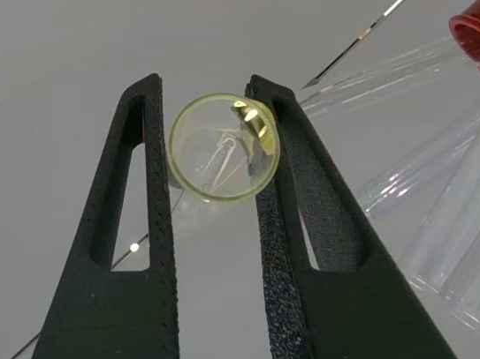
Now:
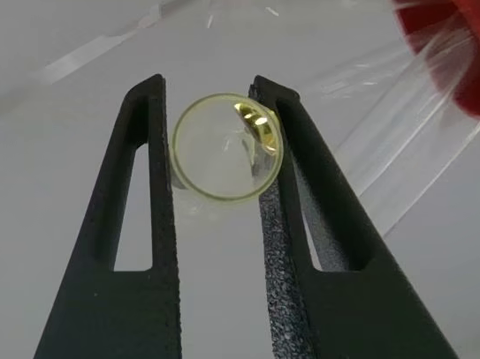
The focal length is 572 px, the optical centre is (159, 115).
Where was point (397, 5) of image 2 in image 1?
[479, 63]
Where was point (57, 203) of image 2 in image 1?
[213, 318]
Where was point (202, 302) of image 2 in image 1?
out of view
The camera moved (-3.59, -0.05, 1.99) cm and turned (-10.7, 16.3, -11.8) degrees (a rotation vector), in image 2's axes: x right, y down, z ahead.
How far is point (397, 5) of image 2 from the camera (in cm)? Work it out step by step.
Same point in image 1: (479, 63)
Lens distortion: small
With the camera's turn undone = (479, 63) rotated by (10.7, -16.3, 11.8) degrees = (309, 10)
Parallax in x = 309 - 397 = -88 px
Pixels from centre = 309 - 159 = 150 px
Depth = (focal length * move right - pixels from centre * move ahead) / parallax = (572 * (-3.59) - 150 * 1.99) / (-88) = (-2053.48 - 298.5) / (-88) = -2351.98 / (-88) = 26.7 cm
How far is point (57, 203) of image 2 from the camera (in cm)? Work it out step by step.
Same point in image 1: (213, 318)
Lens distortion: small
With the camera's turn undone = (213, 318) rotated by (10.7, -16.3, 11.8) degrees = (20, 197)
Parallax in x = 20 - 57 = -37 px
Pixels from centre = 20 - 159 = -139 px
Depth = (focal length * move right - pixels from centre * move ahead) / parallax = (572 * (-3.59) - (-139) * 1.99) / (-37) = (-2053.48 - (-276.61)) / (-37) = -1776.87 / (-37) = 48.0 cm
